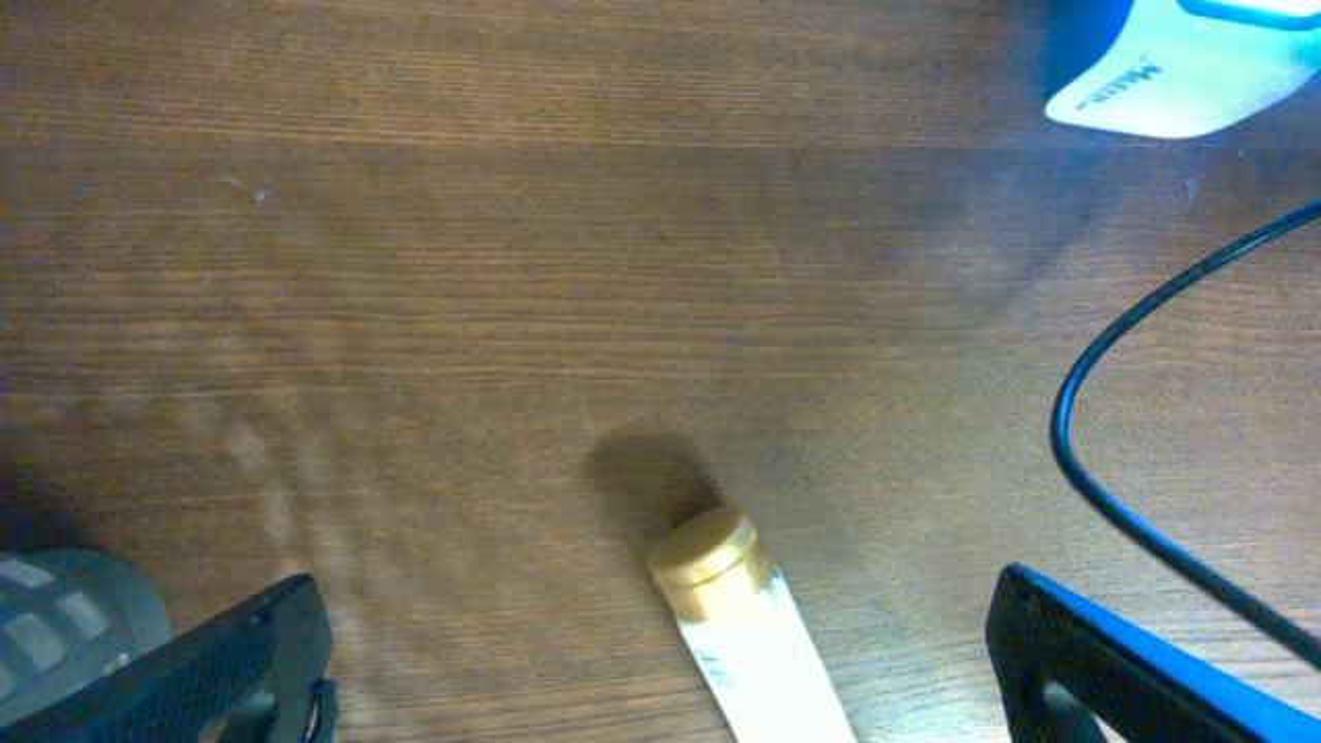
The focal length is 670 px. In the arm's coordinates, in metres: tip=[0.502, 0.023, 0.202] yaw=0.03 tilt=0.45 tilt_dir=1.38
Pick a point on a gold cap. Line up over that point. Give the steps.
Gold cap: pixel (713, 566)
Where the gripper would land: (612, 438)
Error right in the image ≈ 0.039 m
Error up in the image ≈ -0.045 m
Image right, in the arm's axes = (cos(yaw), sin(yaw)) = (cos(0.03), sin(0.03)) = (1.000, 0.030)
Image up, in the arm's axes = (-sin(yaw), cos(yaw)) = (-0.030, 1.000)
Move = error right · image right + error up · image up = 0.039 · (1.000, 0.030) + (-0.045) · (-0.030, 1.000) = (0.040, -0.044) m
Target = tip + move = (0.502, 0.023) + (0.040, -0.044) = (0.542, -0.021) m
Distance to move = √(0.040² + (-0.044)²) = 0.059 m
Lined up already (within 0.02 m)? 0.059 ≥ 0.02, so no
